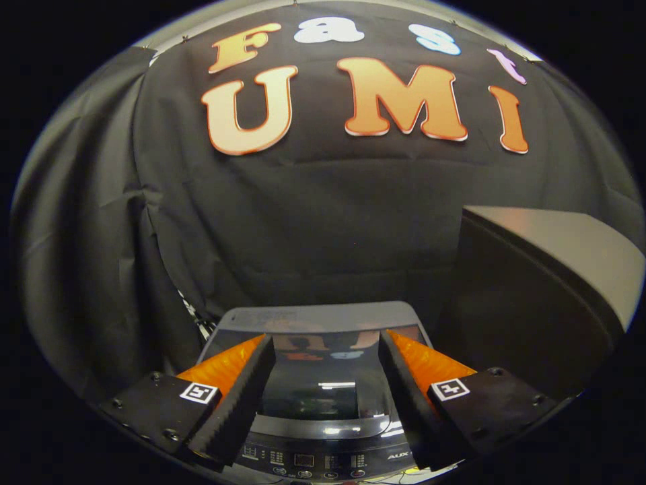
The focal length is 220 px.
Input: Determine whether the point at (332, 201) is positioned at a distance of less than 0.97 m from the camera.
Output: yes
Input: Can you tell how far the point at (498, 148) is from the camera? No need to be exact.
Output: From the lens, the point at (498, 148) is about 0.49 m away.
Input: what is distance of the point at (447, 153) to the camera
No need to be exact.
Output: The range from the camera to the point at (447, 153) is 0.52 m.
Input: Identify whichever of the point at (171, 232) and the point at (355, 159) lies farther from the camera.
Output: Comparing how far the point at (171, 232) and the point at (355, 159) are from the camera, the farther is the point at (171, 232).
